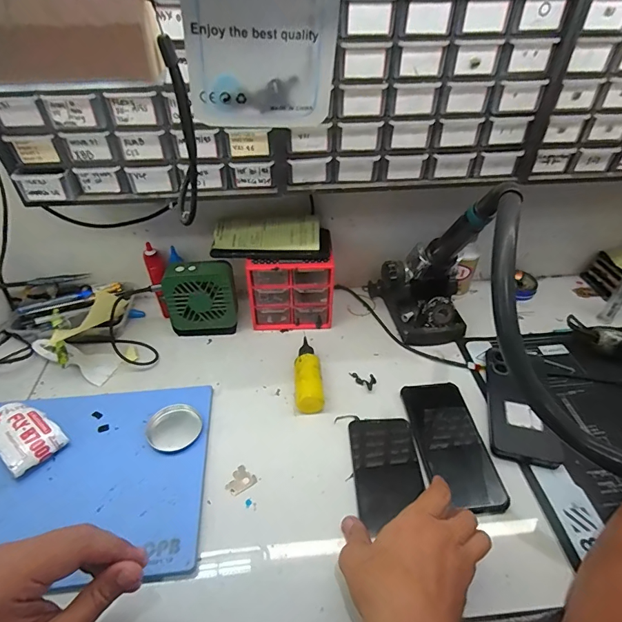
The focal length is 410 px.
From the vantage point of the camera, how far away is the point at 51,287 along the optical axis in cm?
63.2

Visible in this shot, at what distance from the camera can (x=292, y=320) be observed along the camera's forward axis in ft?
2.085

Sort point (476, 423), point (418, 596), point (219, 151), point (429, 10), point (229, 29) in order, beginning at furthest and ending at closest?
1. point (476, 423)
2. point (219, 151)
3. point (429, 10)
4. point (418, 596)
5. point (229, 29)

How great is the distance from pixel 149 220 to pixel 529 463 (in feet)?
1.948

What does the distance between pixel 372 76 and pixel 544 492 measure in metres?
0.479

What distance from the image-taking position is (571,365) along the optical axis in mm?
586

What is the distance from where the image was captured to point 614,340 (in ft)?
1.892

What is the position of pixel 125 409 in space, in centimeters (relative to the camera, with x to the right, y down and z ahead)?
(-23.5, 12.5, 51.6)

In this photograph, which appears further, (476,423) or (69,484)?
(476,423)

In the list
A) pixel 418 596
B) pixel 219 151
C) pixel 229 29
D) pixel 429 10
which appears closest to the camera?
pixel 229 29

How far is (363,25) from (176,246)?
16.10 inches

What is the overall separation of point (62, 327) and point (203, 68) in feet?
1.627

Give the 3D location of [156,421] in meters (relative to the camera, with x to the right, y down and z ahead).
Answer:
(-0.190, 0.136, 0.498)

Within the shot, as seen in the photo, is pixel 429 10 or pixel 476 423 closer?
pixel 429 10

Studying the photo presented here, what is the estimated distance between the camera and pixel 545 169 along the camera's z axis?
492mm

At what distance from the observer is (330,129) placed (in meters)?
0.438

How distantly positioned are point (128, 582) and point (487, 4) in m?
0.573

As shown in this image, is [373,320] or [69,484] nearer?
[69,484]

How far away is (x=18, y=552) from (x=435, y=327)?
523 millimetres

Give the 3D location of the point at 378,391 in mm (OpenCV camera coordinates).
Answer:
(92, 109, 552)

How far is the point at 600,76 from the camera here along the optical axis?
0.432 m

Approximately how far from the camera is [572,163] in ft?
1.608

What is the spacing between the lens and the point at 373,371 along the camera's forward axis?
1.895ft
